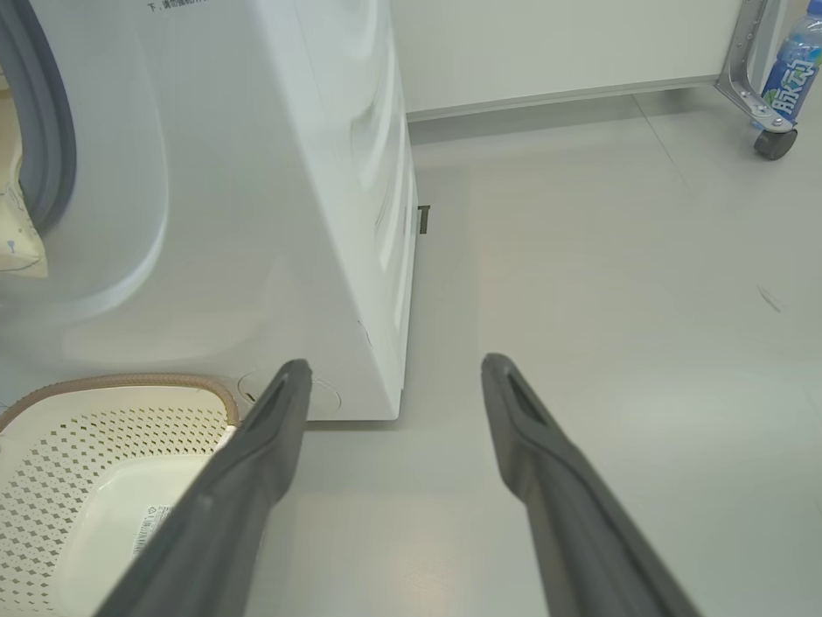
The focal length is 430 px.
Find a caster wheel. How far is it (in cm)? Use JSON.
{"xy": [773, 143], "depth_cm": 65.8}
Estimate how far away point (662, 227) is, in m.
0.633
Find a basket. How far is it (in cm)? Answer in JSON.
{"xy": [105, 440], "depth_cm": 52.0}
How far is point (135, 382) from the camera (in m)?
0.444
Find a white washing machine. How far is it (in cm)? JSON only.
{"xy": [218, 176], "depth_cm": 25.1}
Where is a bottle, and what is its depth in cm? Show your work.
Location: (804, 49)
Edges: (781, 44), (821, 63)
Size in pixels = √((821 - 781)² + (63 - 44)²) = 44 px
Real size ≈ 6.3 cm
Depth = focal length × real size / size in pixels = 430 × 6.3 / 44 = 61.6 cm
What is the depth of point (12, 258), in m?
0.319
